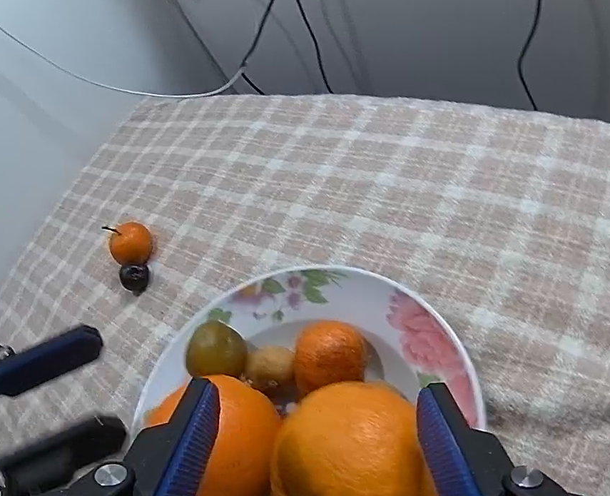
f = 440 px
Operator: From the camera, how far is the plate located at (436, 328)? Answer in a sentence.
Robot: The camera is 18.4 cm from the plate located at (436, 328).
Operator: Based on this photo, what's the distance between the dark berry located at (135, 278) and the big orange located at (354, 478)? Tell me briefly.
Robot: About 25.5 cm.
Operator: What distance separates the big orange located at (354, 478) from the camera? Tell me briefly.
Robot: Estimated at 11.6 cm.
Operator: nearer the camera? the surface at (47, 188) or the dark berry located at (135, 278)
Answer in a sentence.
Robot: The dark berry located at (135, 278) is nearer.
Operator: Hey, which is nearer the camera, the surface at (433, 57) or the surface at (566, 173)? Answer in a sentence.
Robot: It's the surface at (566, 173).
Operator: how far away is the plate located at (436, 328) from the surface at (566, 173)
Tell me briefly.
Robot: Around 14.1 cm, point to point.
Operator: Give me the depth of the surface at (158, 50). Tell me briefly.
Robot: About 56.6 cm.
